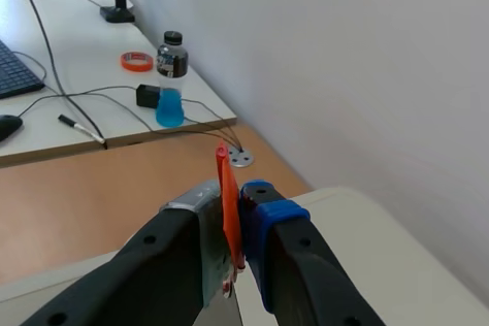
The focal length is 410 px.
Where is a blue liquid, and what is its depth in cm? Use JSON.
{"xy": [170, 107], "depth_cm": 97.6}
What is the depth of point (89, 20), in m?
1.343
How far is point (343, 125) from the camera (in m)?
0.800
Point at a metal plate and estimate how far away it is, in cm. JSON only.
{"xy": [241, 159], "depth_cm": 96.4}
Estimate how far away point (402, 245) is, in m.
0.532
